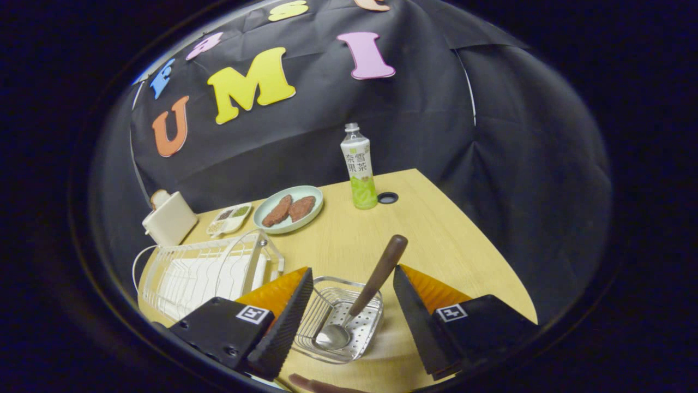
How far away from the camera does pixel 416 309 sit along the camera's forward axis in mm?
81

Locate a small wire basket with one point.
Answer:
[341, 353]

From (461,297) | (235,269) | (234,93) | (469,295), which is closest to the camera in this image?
(461,297)

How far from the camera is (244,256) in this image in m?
0.32

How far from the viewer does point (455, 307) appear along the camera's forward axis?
0.07m

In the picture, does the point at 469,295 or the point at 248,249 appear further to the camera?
the point at 248,249

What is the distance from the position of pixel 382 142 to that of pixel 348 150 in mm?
334

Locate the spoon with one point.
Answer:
(360, 303)

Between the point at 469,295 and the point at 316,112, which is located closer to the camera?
the point at 469,295

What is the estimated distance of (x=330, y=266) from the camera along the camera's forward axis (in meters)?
0.28

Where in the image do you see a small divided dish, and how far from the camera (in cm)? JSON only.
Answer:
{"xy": [229, 216], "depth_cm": 46.8}

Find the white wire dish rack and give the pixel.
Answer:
[206, 271]

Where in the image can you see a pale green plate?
[272, 226]

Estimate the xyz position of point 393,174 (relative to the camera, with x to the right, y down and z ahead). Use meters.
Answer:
(0.128, -0.098, 0.547)

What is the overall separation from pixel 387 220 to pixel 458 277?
0.19 meters

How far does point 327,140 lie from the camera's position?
1.919 feet

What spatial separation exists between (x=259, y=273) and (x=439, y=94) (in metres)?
0.85

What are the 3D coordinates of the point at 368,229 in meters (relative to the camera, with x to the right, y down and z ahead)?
(0.029, 0.064, 0.342)

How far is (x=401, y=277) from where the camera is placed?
0.426 ft

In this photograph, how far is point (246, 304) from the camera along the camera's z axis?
0.07 metres

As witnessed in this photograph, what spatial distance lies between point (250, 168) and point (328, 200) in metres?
0.39

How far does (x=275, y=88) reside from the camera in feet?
1.50

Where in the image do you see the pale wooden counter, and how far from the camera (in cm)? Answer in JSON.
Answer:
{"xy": [435, 239], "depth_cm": 27.8}
